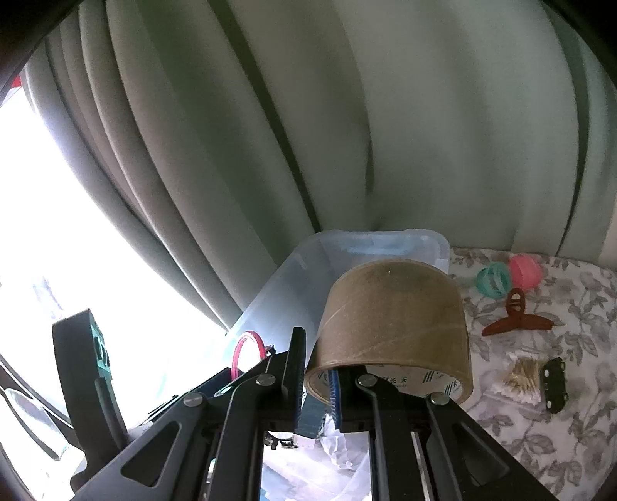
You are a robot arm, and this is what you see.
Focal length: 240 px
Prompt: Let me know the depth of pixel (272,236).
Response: around 36.5 cm

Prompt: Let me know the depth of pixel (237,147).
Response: around 28.8 cm

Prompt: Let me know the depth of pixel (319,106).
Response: around 30.5 cm

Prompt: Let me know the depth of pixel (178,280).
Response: around 33.5 cm

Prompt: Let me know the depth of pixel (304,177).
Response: around 40.0 cm

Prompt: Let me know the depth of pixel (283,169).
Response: around 35.3 cm

